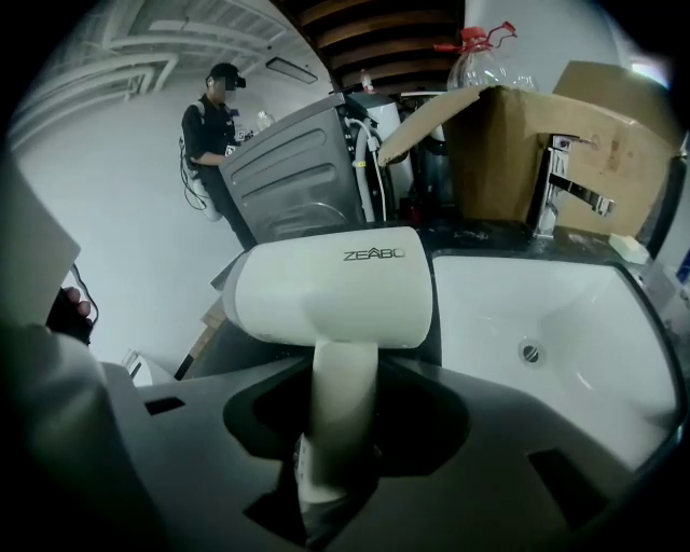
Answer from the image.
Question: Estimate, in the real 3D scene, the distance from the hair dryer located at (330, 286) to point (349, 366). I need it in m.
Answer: 0.041

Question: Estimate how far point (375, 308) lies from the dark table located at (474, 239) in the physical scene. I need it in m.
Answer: 0.262

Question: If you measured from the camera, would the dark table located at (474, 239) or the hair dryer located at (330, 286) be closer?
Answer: hair dryer

